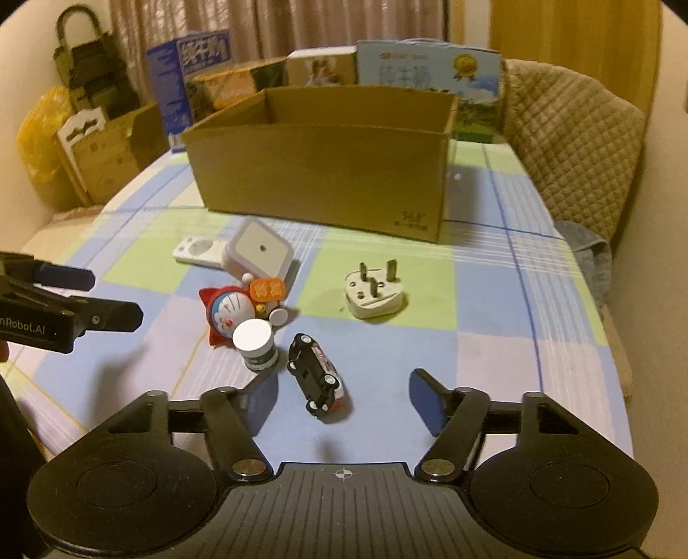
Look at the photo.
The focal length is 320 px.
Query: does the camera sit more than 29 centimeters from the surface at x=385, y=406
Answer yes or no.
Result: no
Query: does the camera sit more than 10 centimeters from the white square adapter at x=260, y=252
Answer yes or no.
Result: yes
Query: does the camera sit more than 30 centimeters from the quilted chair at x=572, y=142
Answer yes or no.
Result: yes
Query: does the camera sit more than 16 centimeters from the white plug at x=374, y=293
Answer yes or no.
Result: yes
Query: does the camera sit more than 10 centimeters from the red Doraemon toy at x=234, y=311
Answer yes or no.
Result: yes
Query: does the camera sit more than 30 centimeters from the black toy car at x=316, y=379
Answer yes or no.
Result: no
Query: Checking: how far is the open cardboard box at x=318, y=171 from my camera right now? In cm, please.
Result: approximately 33 centimeters
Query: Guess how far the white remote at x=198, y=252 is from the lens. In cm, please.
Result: approximately 35 centimeters
